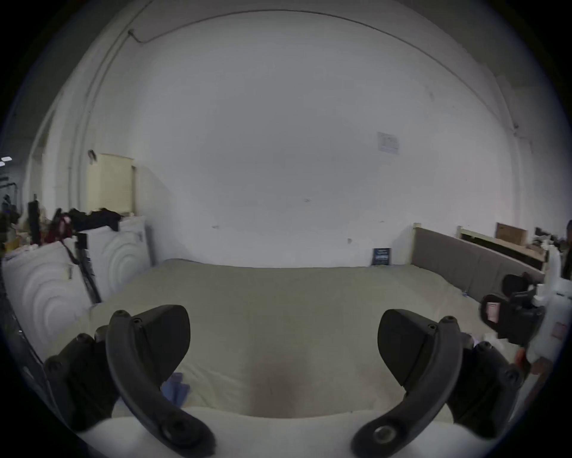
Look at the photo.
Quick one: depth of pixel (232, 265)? 118.7 cm
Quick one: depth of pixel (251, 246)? 117.7 cm
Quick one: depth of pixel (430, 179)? 112.4 cm
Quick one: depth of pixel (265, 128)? 103.7 cm
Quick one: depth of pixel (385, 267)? 110.0 cm
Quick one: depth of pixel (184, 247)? 116.7 cm
